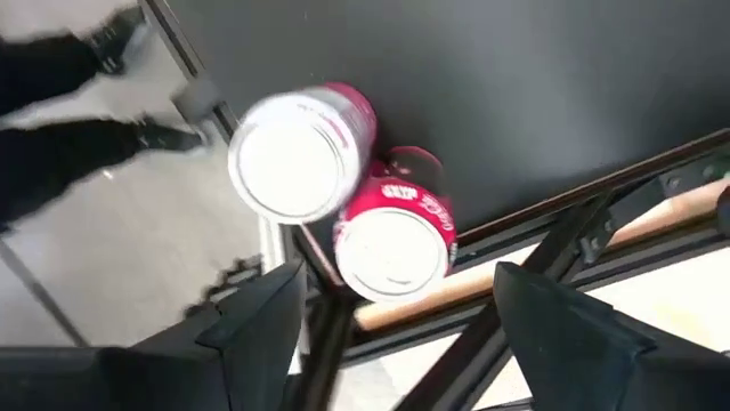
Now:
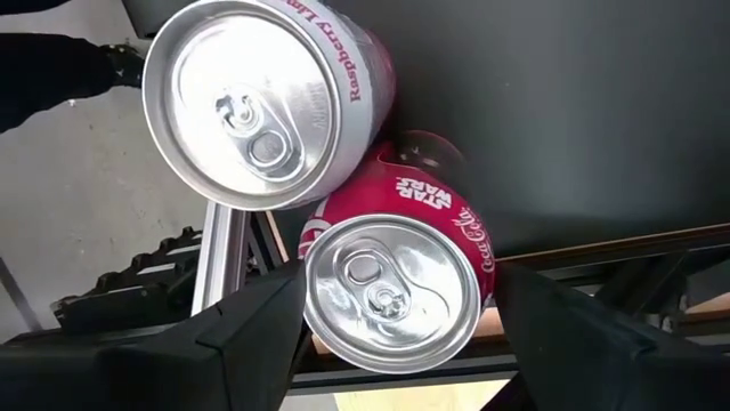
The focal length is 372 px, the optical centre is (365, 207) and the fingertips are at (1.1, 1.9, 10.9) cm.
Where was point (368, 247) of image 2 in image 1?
[373, 228]
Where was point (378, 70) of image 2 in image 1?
[357, 122]
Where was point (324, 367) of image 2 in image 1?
[369, 337]
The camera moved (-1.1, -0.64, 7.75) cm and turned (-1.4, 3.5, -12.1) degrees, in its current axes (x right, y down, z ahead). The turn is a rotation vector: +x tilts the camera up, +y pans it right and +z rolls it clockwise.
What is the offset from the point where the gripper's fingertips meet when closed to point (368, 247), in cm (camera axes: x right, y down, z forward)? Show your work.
In image 1: (373, 228)
Lens distortion: small
With the camera's turn undone = (373, 228) rotated by (1.4, -3.5, 12.1) degrees = (347, 218)
Parallax in y = 218 - 247 = -29 px
Pixels from centre = 218 - 207 = 11 px
Depth = (focal length * move down - pixels from centre * move ahead) / parallax = (372 * (-0.64) - 11 * 7.75) / (-29) = (-238.08 - 85.25) / (-29) = -323.33 / (-29) = 11.1 cm
Right of the camera = (x - centre x) * depth / focal length = (368 - 365) * 11.1 / 372 = 0.1 cm
Down from the camera = (y - centre y) * depth / focal length = (247 - 207) * 11.1 / 372 = 1.2 cm
From the fingertips = (right, down, depth) - fingertips = (0.1, 1.2, 11.1) - (1.1, 1.9, 10.9) = (-1.0, -0.7, 0.2) cm
Between the fingers? yes
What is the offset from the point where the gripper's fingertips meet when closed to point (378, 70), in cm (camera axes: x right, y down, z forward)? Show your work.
In image 1: (357, 122)
Lens distortion: small
With the camera's turn undone = (357, 122) rotated by (1.4, -3.5, 12.1) degrees = (353, 110)
Parallax in y = 110 - 70 = 40 px
Pixels from centre = 110 - 207 = -97 px
Depth = (focal length * move down - pixels from centre * move ahead) / parallax = (372 * (-0.64) - (-97) * 7.75) / 40 = (-238.08 - (-751.75)) / 40 = 513.67 / 40 = 12.8 cm
Right of the camera = (x - centre x) * depth / focal length = (378 - 365) * 12.8 / 372 = 0.4 cm
Down from the camera = (y - centre y) * depth / focal length = (70 - 207) * 12.8 / 372 = -4.7 cm
From the fingertips = (right, down, depth) - fingertips = (0.4, -4.7, 12.8) - (1.1, 1.9, 10.9) = (-0.7, -6.6, 1.9) cm
Between the fingers? no
